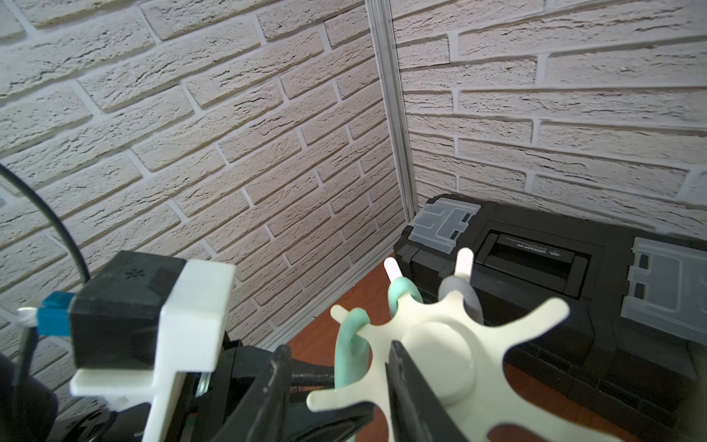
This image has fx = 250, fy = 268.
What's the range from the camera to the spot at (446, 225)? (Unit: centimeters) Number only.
45.6
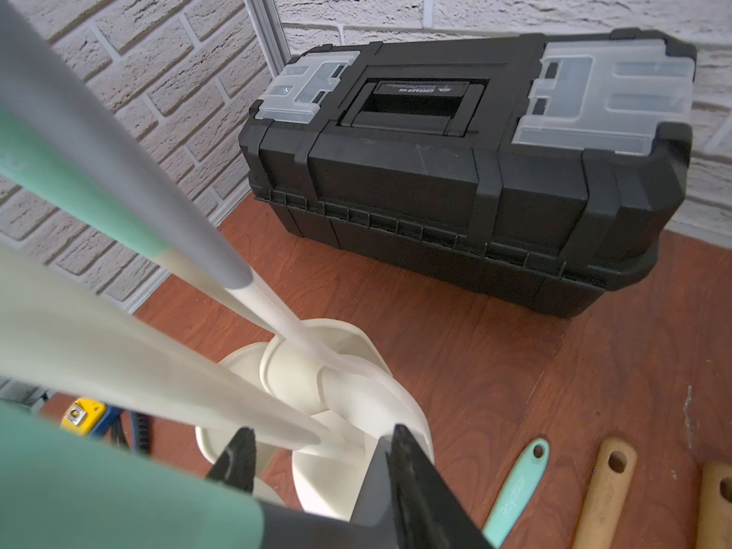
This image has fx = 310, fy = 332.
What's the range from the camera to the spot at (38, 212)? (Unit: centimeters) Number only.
37.6
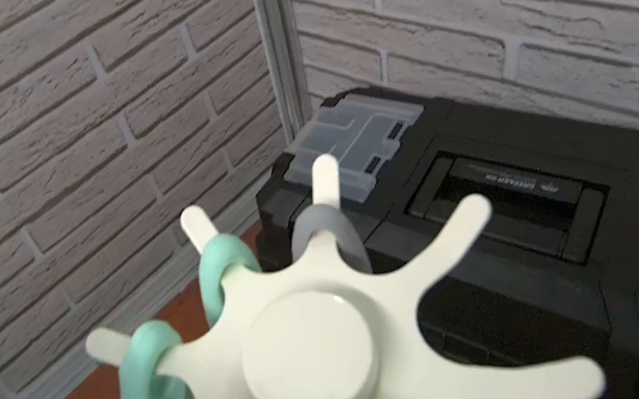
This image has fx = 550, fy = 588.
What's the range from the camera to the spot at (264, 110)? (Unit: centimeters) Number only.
79.8
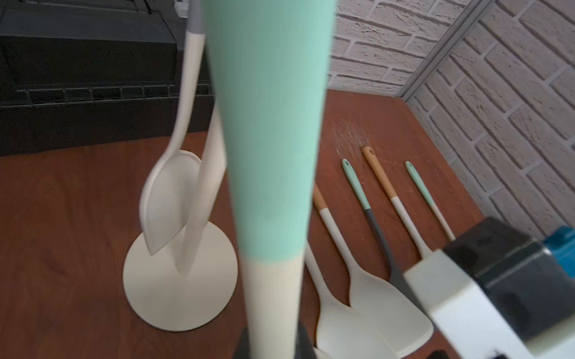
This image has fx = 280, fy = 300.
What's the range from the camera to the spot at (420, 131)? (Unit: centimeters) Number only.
79.0
